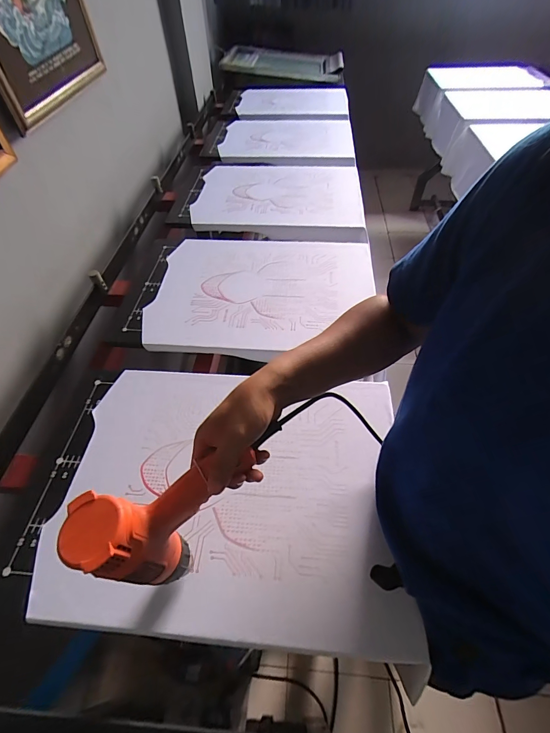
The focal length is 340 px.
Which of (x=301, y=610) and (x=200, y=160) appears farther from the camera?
(x=200, y=160)

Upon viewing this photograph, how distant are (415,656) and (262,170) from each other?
55.85 inches

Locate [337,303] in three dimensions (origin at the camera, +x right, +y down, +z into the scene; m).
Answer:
(0.148, -0.151, 0.811)

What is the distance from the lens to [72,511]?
1.008 feet

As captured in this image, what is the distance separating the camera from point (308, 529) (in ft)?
1.655

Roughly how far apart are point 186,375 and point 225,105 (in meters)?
2.129

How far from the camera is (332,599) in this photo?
451 mm

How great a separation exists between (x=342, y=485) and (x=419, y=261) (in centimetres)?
35.3

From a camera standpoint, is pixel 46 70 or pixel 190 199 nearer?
pixel 46 70

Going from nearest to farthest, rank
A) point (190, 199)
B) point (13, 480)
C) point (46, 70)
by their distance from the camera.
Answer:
point (13, 480)
point (46, 70)
point (190, 199)

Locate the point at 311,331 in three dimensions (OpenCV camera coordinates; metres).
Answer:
(0.079, -0.079, 0.757)

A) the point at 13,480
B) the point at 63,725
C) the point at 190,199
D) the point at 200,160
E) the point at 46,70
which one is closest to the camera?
the point at 63,725

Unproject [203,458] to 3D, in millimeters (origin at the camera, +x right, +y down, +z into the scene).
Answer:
(-73, 94, 352)

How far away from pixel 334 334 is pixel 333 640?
1.229ft

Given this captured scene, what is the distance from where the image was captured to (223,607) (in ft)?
1.469

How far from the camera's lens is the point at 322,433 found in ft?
1.949

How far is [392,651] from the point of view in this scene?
1.378 ft

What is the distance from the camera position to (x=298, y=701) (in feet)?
3.391

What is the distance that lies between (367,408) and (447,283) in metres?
0.354

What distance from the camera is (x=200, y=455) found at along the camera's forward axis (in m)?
0.355

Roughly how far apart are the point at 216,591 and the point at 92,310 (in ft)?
2.146

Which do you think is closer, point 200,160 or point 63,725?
point 63,725

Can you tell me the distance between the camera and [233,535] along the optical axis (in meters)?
0.499
